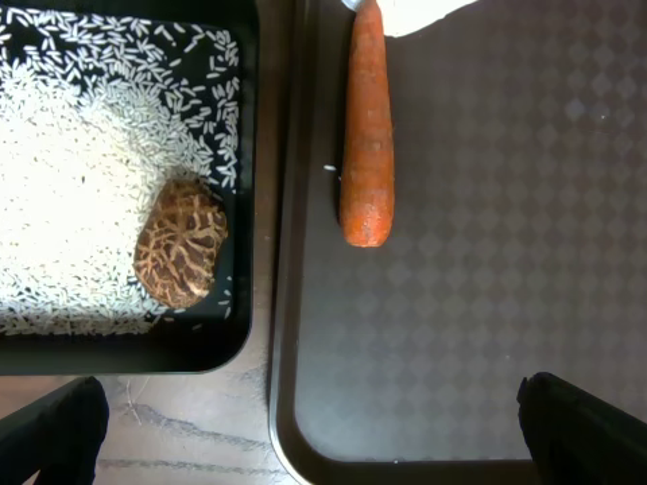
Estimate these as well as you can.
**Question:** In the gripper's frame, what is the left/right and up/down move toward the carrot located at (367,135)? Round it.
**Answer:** Move 3 centimeters right and 2 centimeters up.

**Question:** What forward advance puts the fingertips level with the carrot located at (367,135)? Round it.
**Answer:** That'd be 16 centimeters.

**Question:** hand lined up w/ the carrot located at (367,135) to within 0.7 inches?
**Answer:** No

